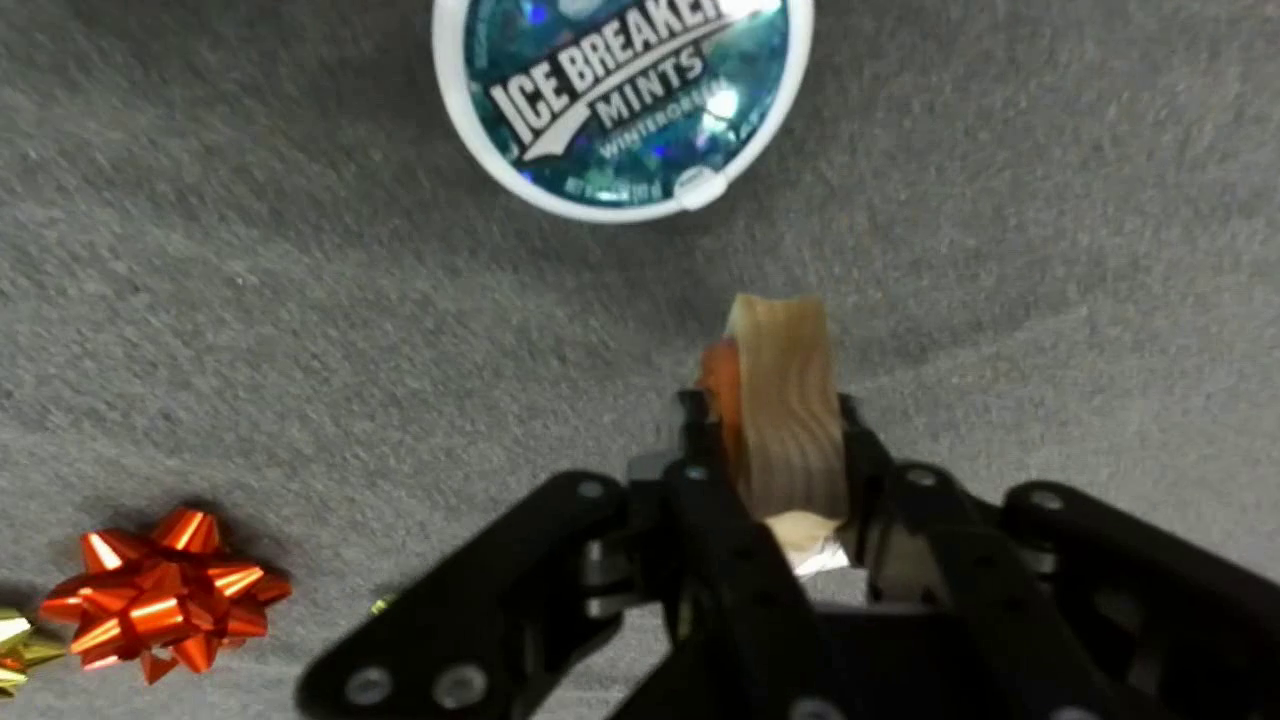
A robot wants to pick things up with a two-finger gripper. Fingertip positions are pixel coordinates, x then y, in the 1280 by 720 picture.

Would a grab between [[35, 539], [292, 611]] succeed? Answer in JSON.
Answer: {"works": true}

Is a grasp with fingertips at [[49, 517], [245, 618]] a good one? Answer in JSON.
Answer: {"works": true}

